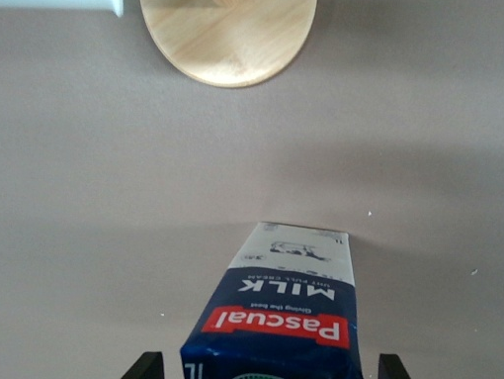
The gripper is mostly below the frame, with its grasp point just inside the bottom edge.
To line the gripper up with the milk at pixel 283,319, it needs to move 0.2 inches right.
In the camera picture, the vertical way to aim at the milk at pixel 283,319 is up.
